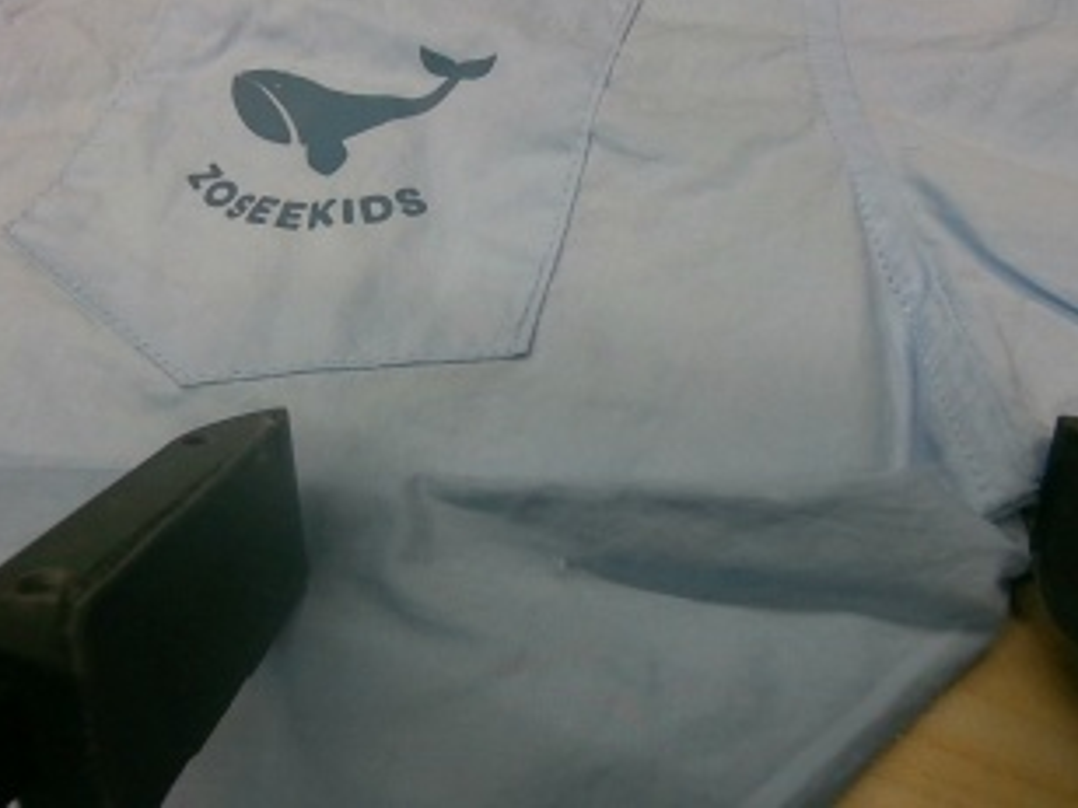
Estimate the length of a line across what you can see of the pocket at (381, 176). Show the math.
Actual size ≈ 11.6 cm
Endpoints: (64, 176), (579, 176)
Apparent size = 579 − 64 = 515 px
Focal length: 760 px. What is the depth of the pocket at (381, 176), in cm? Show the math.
Distance = focal length × actual size ÷ apparent size = 760 × 11.6 ÷ 515 = 17.1 cm
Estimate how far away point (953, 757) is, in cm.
8.6
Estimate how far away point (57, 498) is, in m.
0.115
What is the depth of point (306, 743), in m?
0.090
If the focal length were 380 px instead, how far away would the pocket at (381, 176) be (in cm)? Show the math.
Distance = focal length × actual size ÷ apparent size = 380 × 11.6 ÷ 515 = 8.6 cm
